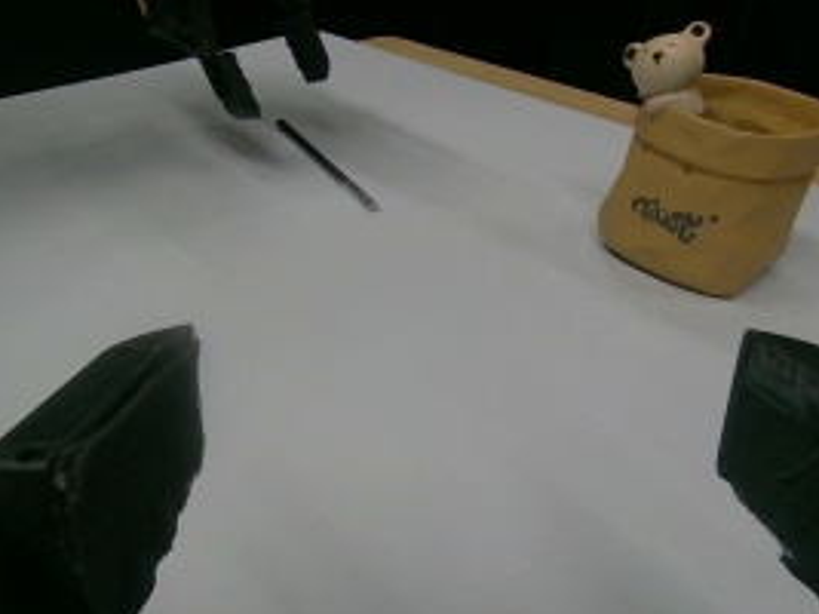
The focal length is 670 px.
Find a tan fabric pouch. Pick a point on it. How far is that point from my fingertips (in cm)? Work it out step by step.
Where the fingertips would meet: pixel (447, 373), depth ~ 11.2 cm
Tan fabric pouch: pixel (716, 182), depth ~ 27.2 cm
Forward = object depth - fingertip depth = 27.2 - 11.2 = 16.0 cm
Right of the fingertips ~ 12.3 cm
Down from the fingertips ~ -6.8 cm
Straight-line distance = sqrt(forward**2 + right**2 + down**2) = sqrt(16.0**2 + 12.3**2 + (-6.8)**2) = 21.3 cm
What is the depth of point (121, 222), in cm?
36.2
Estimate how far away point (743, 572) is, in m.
0.19
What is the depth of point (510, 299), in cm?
30.2
